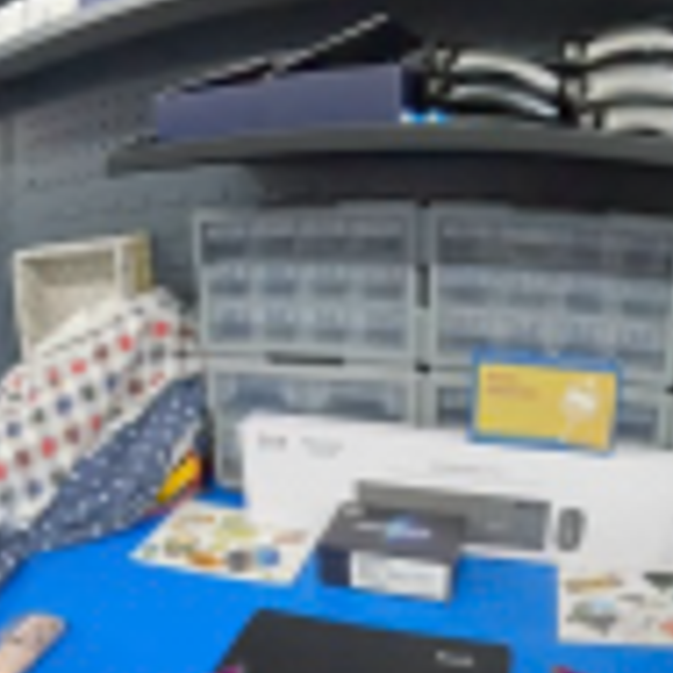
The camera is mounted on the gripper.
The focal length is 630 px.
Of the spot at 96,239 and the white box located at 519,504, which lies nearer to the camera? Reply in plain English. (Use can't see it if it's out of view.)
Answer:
Comparing the spot at 96,239 with the white box located at 519,504, the nearer to the camera is the white box located at 519,504.
